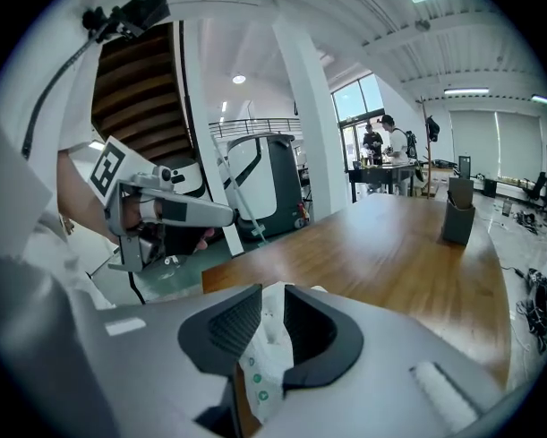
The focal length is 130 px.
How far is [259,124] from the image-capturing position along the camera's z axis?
5899 mm

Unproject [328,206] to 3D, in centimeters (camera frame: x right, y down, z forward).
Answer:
(45.4, -10.4, 107.8)

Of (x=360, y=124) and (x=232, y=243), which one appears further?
(x=360, y=124)

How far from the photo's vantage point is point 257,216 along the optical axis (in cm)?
130.4

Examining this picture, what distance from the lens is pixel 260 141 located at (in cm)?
115.4

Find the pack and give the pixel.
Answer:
(264, 361)

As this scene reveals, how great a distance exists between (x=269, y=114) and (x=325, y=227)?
756.0cm

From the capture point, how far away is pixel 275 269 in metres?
0.314

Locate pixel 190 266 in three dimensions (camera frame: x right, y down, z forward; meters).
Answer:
(-0.800, 0.457, 1.141)

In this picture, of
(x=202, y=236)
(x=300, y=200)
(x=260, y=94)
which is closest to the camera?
(x=202, y=236)

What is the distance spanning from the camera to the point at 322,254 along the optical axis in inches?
12.81

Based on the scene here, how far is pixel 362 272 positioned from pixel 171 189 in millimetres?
376

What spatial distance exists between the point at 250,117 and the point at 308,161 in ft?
21.235

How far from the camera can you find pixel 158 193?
11.4 cm

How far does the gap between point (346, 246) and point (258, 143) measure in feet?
3.871

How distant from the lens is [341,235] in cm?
38.9

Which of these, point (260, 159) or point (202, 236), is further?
point (260, 159)

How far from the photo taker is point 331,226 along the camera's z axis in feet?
1.496
